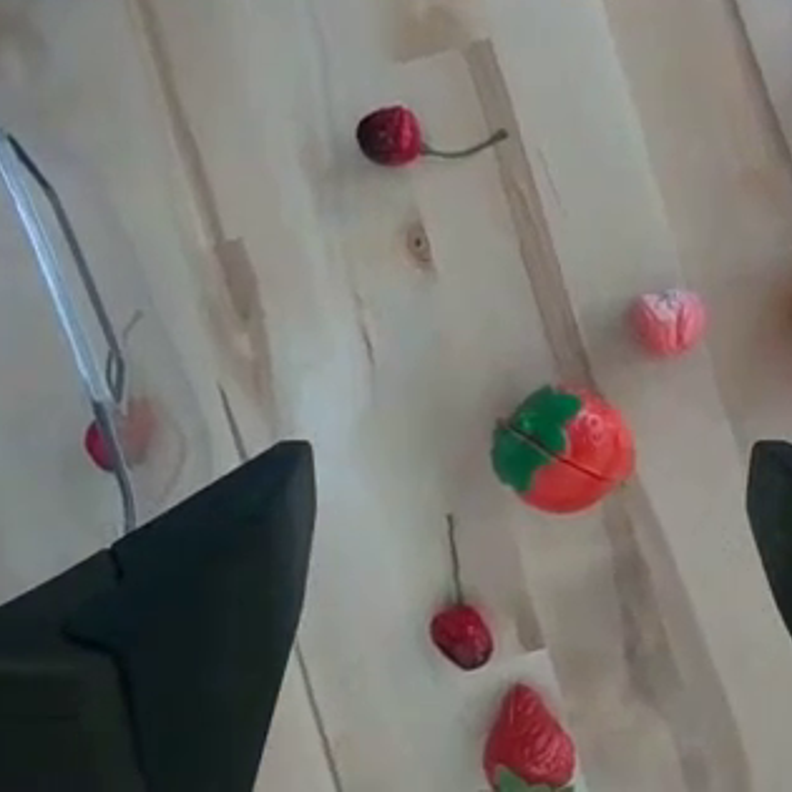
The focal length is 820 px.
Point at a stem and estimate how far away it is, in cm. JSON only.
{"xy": [499, 137], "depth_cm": 30.7}
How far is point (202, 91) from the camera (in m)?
0.303
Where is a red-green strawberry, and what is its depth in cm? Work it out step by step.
Position in the image: (561, 448)
Endpoints: (520, 494), (609, 405)
Size in pixels = sqrt((609 - 520)^2 + (494 - 405)^2) = 126 px
Real size ≈ 4.1 cm
Depth = focal length * real size / size in pixels = 820 * 4.1 / 126 = 26.7 cm
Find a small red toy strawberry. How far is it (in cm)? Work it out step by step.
Position in the image: (526, 742)
Endpoints: (489, 737), (569, 737)
Size in pixels = 569 - 489 = 80 px
Real size ≈ 2.8 cm
Depth = focal length * real size / size in pixels = 820 * 2.8 / 80 = 28.7 cm
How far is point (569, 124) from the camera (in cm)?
30.8
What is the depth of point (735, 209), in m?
0.309
